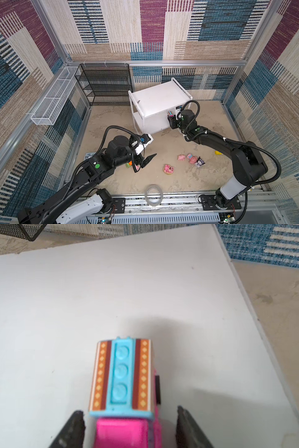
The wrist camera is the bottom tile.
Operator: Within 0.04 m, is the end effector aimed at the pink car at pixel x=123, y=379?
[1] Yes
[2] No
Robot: 1
